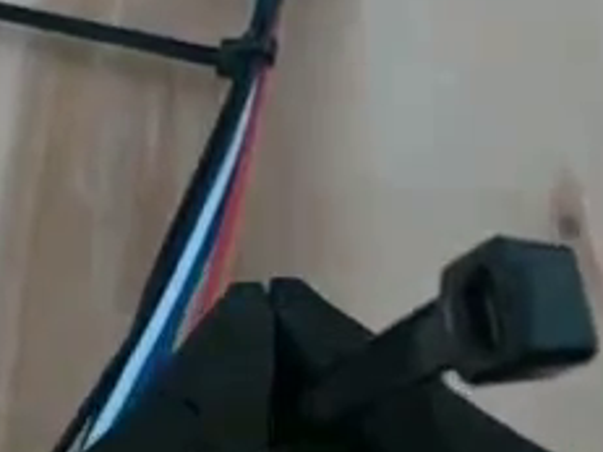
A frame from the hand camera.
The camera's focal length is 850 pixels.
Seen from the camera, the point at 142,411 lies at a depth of 2.7 inches.
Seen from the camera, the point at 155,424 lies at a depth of 2.6 inches.
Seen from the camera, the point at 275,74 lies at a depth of 7.7 inches.
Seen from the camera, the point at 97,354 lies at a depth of 6.5 inches.
